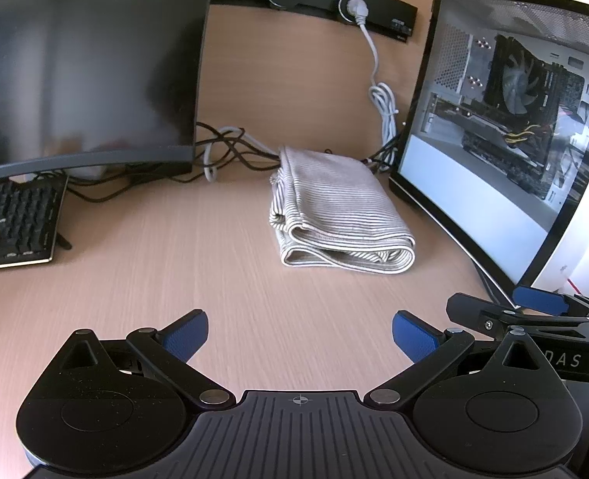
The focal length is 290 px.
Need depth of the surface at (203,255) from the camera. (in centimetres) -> 31.6cm.
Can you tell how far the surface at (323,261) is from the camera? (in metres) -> 0.327m.
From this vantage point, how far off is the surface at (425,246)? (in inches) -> 15.9in.
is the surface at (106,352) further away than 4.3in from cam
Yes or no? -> No.
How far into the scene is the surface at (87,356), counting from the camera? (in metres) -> 0.071m.
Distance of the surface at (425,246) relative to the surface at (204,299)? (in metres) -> 0.319m.
